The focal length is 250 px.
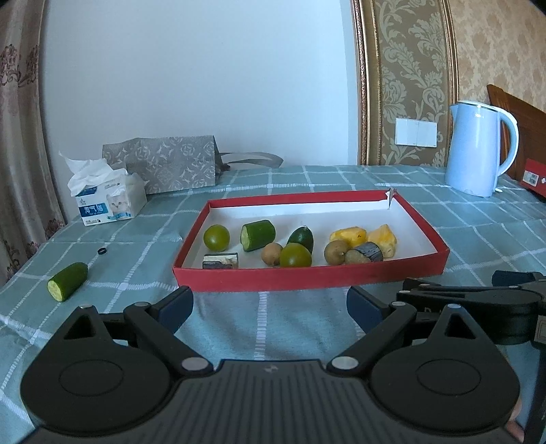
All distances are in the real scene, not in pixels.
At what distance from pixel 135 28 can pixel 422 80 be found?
3.347ft

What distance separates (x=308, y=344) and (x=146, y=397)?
7.10 inches

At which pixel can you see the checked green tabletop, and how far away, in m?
(341, 178), 0.598 m

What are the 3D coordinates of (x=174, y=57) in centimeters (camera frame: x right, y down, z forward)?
(-32.8, -57.7, 68.2)

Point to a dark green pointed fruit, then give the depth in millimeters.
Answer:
(302, 239), 296 millimeters

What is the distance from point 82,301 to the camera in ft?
0.809

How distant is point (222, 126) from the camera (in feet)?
2.627

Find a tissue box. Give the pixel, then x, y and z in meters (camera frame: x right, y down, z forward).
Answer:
(109,201), at (-0.316, -0.050, 0.424)

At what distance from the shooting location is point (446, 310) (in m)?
0.079

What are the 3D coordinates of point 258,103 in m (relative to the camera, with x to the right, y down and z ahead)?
(-0.042, -0.406, 0.770)

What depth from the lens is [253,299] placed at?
255 mm

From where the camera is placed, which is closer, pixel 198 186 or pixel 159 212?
pixel 159 212

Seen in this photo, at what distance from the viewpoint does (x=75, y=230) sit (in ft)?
1.389

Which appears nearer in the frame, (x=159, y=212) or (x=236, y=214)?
(x=236, y=214)

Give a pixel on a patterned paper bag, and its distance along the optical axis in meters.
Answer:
(163, 164), 0.541 meters

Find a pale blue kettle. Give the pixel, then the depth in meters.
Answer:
(477, 147), 0.448 meters

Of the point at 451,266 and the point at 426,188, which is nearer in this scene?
the point at 451,266

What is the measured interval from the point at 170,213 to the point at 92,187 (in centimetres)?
17.8

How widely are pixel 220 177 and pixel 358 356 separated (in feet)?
2.034

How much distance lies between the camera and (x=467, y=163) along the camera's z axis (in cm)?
47.8

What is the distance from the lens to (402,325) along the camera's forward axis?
0.250 ft

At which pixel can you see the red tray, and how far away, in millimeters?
(306,278), 252 millimeters

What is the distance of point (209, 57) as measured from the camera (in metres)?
0.691
